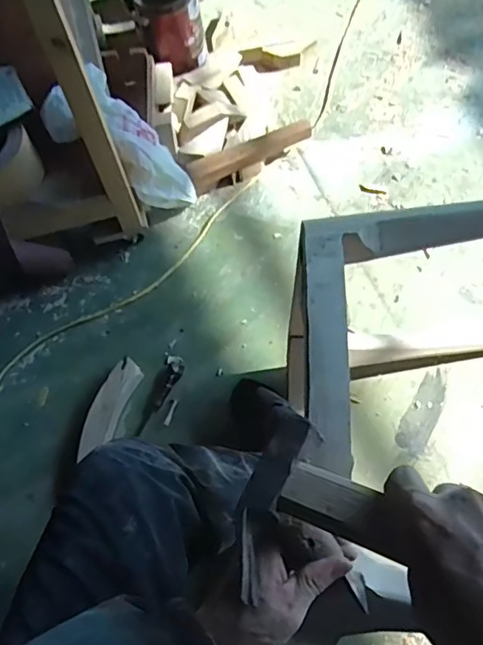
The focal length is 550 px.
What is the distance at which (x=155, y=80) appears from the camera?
140.6cm

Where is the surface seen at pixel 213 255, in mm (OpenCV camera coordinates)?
(-63, -151, 1257)

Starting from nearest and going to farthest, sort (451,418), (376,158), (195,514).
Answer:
(195,514)
(451,418)
(376,158)

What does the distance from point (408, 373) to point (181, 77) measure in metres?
0.98

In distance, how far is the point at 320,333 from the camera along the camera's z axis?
0.54 metres

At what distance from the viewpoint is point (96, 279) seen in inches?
49.06

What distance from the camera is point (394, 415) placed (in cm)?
102.9

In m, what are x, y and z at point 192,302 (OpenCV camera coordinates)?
(-0.106, -0.043, 1.193)

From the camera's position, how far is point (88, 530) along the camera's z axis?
47.1cm

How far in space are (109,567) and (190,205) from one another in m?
1.00

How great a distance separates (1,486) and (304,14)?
151.5cm

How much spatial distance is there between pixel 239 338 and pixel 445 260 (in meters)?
0.48

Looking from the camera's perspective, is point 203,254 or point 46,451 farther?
point 203,254

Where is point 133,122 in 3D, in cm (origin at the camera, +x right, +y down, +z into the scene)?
(-21.0, -38.8, 109.4)

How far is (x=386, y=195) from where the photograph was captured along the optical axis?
128.9cm

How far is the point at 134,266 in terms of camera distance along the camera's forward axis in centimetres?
127.6

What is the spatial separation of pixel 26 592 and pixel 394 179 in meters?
1.16

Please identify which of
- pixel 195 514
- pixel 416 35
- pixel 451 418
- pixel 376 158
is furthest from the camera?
pixel 416 35

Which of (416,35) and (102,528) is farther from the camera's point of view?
(416,35)

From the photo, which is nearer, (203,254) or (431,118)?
(203,254)

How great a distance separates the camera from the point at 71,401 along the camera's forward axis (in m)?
1.12

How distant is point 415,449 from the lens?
995 mm

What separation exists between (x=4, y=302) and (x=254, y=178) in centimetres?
64.6
